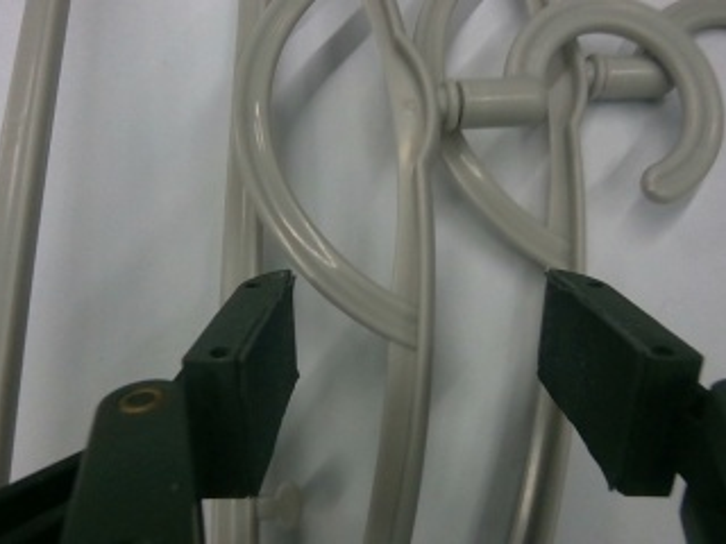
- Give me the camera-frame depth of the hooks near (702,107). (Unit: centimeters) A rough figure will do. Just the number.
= 14
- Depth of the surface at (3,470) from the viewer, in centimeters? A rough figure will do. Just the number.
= 10
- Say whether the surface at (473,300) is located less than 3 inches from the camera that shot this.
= no
